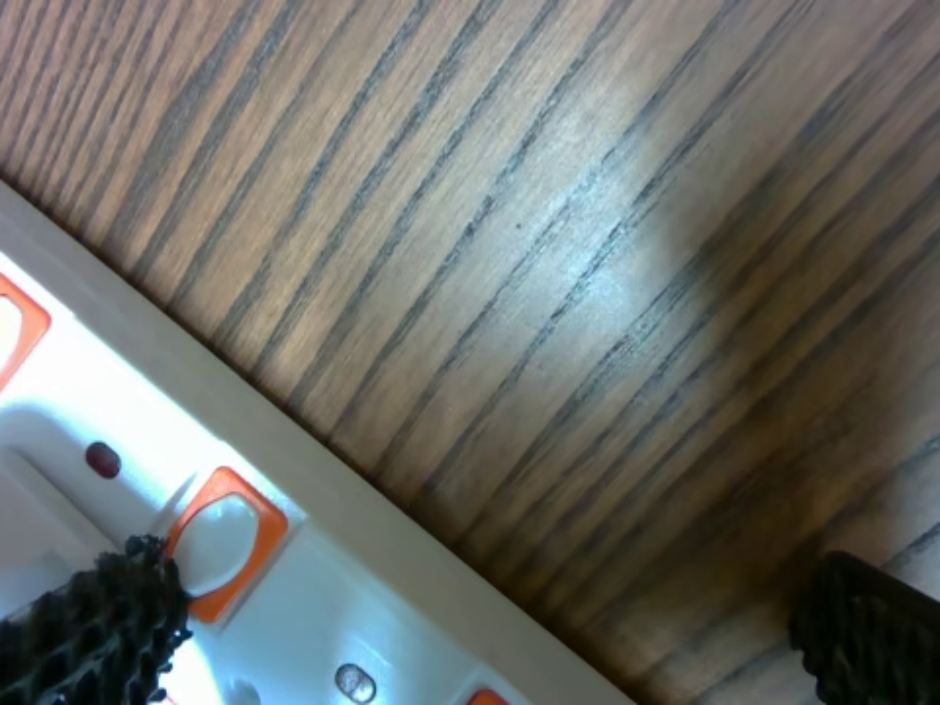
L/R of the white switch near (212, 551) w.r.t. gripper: left
